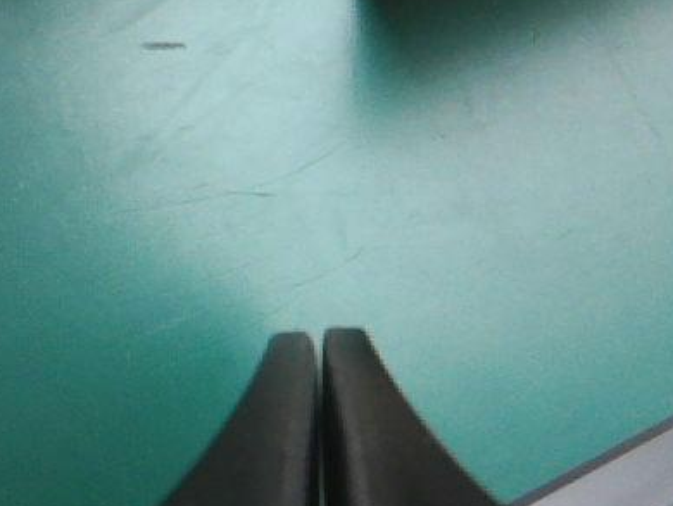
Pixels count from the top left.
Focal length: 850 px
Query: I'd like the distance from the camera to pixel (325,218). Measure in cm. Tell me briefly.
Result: Roughly 19.5cm from the viewpoint.
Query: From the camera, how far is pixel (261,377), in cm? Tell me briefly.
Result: Close to 10.2cm.
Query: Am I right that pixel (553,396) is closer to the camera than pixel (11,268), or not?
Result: nope
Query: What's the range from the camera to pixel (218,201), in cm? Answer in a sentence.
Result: It's about 19.0cm away.
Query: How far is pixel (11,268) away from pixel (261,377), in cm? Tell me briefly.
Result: Looks like 9.8cm.
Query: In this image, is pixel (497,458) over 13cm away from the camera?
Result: yep
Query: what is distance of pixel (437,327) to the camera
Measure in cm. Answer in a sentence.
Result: It's roughly 20.0cm from the lens.
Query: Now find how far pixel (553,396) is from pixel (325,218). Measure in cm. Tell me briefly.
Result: Approximately 6.8cm.
